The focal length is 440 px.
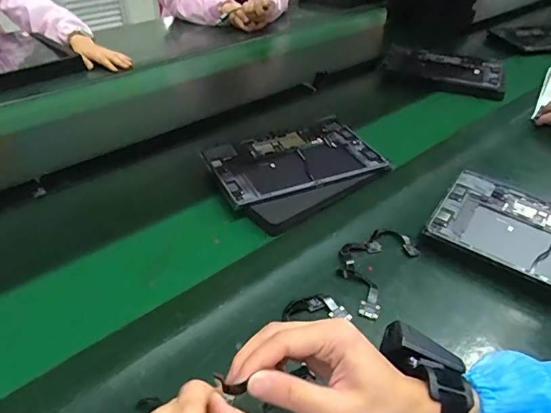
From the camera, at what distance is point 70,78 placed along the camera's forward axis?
1001mm

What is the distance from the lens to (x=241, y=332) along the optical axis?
0.469m

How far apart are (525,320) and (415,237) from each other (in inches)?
5.95

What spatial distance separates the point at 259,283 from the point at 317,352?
193 millimetres

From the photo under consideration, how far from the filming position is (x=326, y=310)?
48.5cm

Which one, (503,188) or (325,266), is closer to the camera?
(325,266)

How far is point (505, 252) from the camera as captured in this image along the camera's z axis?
51.7 cm

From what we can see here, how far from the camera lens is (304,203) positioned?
606 millimetres

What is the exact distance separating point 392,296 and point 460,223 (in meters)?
0.146

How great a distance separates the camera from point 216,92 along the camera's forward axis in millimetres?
1338

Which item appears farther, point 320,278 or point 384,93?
point 384,93

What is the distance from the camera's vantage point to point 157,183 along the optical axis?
73.4 cm

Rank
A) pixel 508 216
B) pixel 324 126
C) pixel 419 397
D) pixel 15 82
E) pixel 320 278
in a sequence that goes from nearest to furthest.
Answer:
pixel 419 397
pixel 320 278
pixel 508 216
pixel 324 126
pixel 15 82

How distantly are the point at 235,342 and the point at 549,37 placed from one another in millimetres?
985

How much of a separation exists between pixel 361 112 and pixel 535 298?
0.687m

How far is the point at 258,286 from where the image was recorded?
0.498m

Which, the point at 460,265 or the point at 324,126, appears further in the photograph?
the point at 324,126

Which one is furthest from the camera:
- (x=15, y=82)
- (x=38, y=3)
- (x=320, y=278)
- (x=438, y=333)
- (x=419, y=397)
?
(x=38, y=3)

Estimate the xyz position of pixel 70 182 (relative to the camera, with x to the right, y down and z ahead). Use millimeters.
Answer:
(-359, -42, 772)

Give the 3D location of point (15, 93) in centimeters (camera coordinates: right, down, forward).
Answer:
(-57.4, -24.9, 97.8)

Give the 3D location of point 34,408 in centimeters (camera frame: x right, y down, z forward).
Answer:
(-21.3, 17.9, 39.1)

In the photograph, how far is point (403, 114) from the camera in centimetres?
90.1

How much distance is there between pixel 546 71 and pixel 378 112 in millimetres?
355
